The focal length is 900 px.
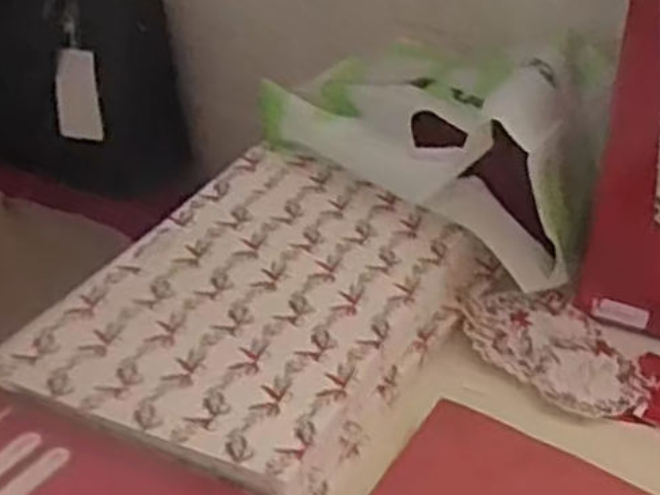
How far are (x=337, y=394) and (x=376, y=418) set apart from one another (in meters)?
0.050

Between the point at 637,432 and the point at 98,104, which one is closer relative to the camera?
the point at 637,432

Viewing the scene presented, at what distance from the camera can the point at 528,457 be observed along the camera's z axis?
465 millimetres

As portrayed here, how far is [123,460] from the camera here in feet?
1.523

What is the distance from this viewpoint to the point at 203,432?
456 mm

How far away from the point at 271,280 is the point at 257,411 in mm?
108

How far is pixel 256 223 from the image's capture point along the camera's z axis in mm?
600

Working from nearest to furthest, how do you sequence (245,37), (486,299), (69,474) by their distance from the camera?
(69,474)
(486,299)
(245,37)

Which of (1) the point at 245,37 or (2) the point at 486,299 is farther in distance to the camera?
(1) the point at 245,37

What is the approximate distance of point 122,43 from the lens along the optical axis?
0.959 metres

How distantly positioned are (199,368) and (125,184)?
1.845ft

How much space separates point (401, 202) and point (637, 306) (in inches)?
6.81

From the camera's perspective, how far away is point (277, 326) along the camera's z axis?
0.516 metres

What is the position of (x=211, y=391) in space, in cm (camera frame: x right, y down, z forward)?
(-6.0, 7.5, 47.6)

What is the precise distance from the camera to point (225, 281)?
55.1cm

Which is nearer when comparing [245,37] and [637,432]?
[637,432]

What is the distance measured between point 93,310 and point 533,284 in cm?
25.4

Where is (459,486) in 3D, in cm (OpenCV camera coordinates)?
(6.7, 12.5, 45.7)

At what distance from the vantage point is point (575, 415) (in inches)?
19.65

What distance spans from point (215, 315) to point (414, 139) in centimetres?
18.2

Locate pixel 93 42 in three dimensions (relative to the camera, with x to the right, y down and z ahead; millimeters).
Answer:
(-219, -191, 948)

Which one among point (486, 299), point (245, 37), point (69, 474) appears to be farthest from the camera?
point (245, 37)

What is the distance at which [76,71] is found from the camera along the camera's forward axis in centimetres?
95.8
